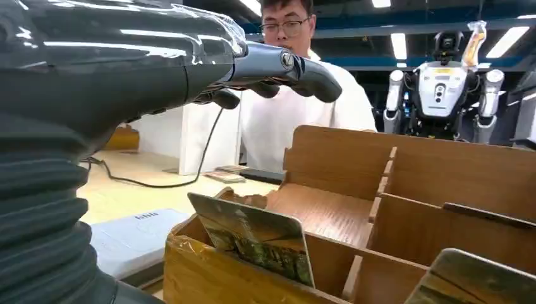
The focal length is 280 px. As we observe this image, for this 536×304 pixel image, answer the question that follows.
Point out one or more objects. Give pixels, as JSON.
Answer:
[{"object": "box", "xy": [342, 171]}, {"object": "picture card", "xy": [256, 237]}]

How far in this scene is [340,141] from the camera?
0.792ft
